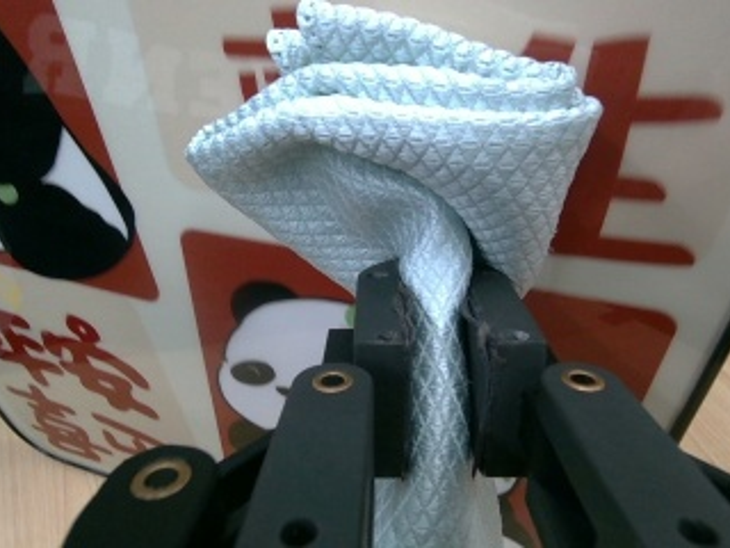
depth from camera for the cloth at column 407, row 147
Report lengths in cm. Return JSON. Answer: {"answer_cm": 7.8}
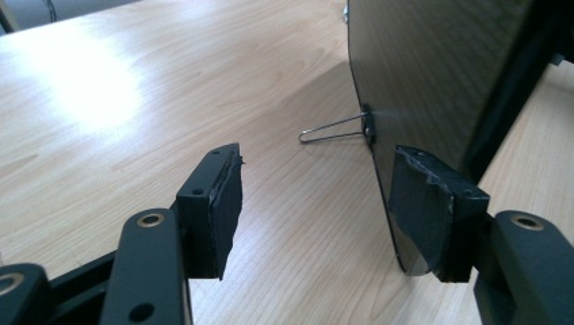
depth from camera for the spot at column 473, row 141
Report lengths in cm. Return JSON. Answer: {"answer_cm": 8.7}
